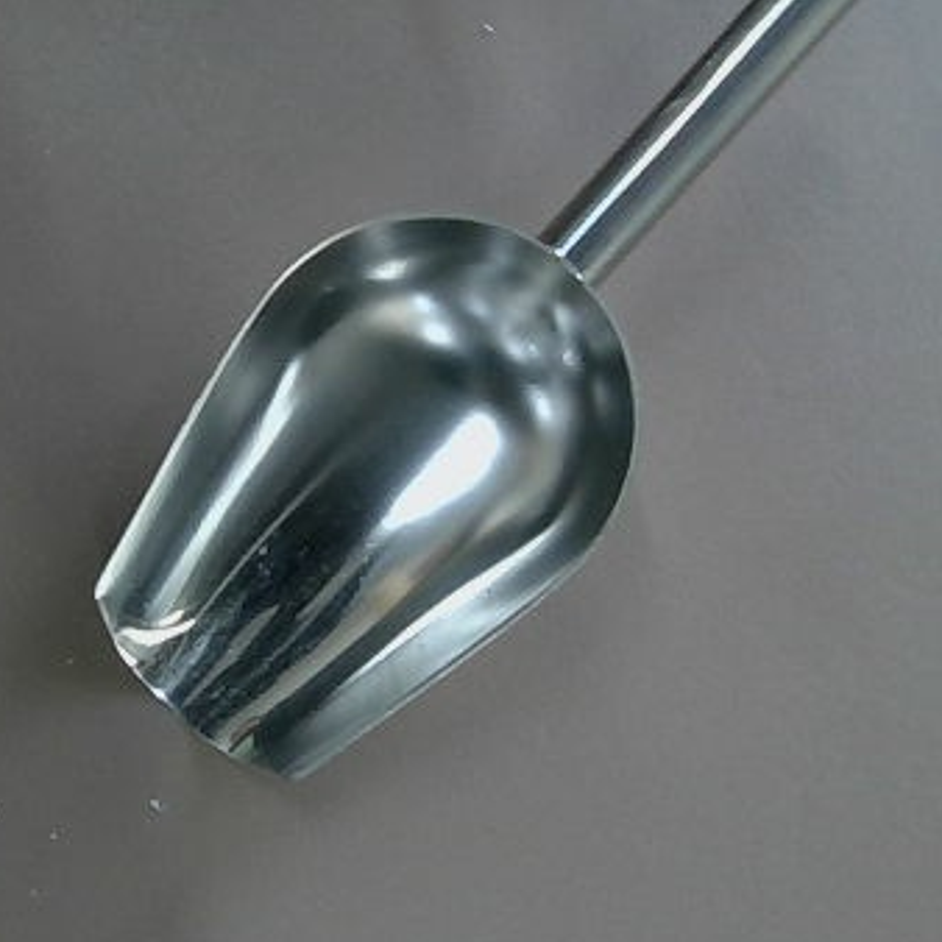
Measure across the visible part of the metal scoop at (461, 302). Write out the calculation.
Physical size ≈ 7.6 cm
Endpoints: (351, 231), (630, 411)
Apparent size = √((630 − 351)² + (411 − 231)²) = 332 px
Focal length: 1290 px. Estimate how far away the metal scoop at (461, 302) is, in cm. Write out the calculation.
Distance from the camera = focal length × physical size / apparent size = 1290 × 7.6 / 332 = 29.5 cm
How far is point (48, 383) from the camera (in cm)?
34.2
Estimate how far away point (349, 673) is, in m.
0.314
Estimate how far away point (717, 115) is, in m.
0.293
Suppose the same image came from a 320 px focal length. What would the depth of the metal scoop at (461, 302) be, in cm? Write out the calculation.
Distance from the camera = focal length × physical size / apparent size = 320 × 7.6 / 332 = 7.3 cm
